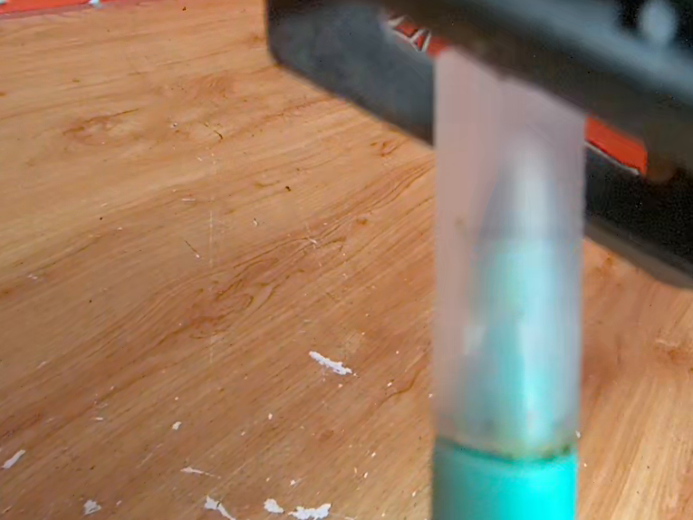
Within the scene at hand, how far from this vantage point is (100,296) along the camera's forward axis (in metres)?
0.40

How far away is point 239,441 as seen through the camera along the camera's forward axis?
1.154 ft

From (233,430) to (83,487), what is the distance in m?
0.07

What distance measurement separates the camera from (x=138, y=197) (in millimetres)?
466

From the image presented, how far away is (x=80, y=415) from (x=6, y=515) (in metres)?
0.05

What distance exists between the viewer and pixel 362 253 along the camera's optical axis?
1.541 feet

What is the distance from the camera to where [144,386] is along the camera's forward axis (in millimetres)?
366

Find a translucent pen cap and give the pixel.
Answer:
[508, 243]

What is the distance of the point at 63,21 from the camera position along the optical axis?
59.9 cm

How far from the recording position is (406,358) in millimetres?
408

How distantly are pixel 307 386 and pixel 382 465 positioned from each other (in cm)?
6.4

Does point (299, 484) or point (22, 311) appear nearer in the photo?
point (299, 484)

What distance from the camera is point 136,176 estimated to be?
48.2 centimetres

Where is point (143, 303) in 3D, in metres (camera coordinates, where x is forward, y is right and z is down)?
(0.405, -0.115, 0.023)

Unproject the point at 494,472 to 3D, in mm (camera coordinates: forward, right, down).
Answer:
(56, 14, 18)

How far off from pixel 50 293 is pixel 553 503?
38.8 centimetres

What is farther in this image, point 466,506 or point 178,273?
point 178,273
